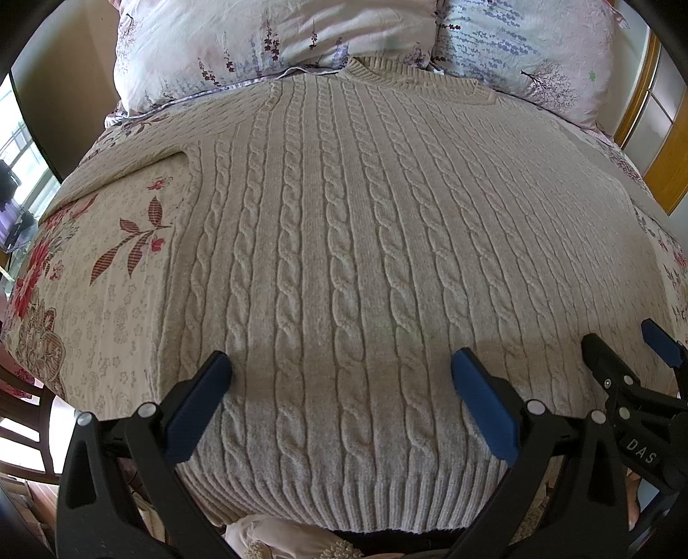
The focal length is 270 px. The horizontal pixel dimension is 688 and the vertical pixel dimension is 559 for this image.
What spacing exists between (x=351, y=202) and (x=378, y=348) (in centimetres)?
9.8

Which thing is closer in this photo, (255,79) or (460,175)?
(460,175)

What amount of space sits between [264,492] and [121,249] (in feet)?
0.736

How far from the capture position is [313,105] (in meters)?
0.232

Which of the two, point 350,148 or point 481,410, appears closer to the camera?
point 481,410

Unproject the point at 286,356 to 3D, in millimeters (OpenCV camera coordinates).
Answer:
(-29, 35, 126)

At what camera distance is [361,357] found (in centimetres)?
12.6

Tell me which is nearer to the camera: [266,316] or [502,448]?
[502,448]

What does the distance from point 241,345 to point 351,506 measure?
10.0 cm

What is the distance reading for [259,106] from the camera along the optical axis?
9.29 inches

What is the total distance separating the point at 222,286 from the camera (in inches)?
5.69

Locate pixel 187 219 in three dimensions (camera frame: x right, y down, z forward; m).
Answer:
(-0.118, -0.050, 0.169)

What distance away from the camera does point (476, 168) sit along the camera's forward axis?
187 millimetres

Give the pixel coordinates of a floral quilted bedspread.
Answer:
[108,267]

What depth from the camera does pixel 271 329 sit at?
0.133 meters

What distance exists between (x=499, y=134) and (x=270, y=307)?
286mm

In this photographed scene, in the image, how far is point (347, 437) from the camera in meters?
0.108

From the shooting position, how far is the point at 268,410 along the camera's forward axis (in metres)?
0.113
